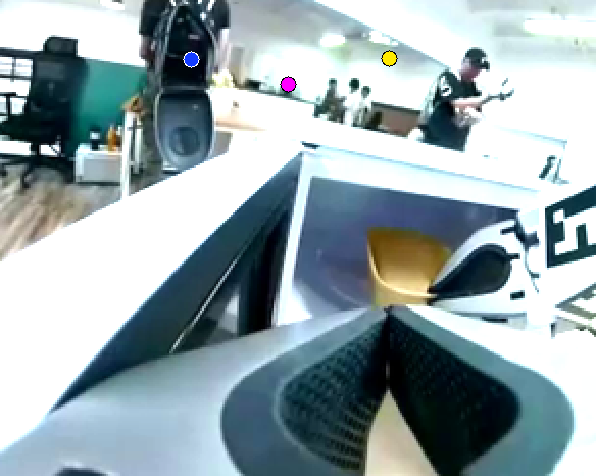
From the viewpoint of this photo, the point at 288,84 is sixteen feet away.
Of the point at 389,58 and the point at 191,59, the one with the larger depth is the point at 389,58.
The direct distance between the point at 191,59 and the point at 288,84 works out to thirteen feet.
